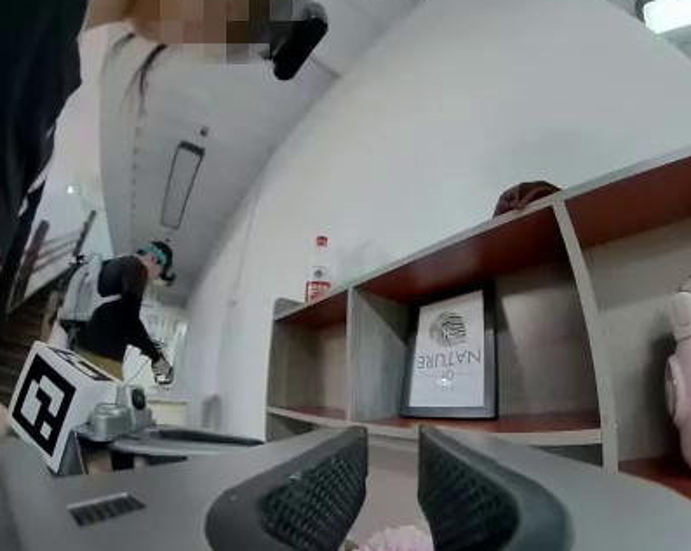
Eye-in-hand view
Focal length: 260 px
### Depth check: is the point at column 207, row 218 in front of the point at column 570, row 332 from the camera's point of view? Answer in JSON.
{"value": false}

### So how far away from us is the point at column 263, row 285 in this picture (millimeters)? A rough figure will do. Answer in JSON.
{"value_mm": 1111}

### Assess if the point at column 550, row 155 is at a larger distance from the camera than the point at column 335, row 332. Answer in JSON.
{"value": false}

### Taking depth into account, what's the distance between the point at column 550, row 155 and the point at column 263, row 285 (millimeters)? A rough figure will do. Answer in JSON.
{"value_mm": 1058}

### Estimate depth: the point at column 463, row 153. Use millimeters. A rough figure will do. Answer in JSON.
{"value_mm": 467}

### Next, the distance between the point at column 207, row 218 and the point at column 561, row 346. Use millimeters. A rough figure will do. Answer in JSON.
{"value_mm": 2718}

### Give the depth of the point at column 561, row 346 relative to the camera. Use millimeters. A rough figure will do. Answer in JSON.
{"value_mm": 260}

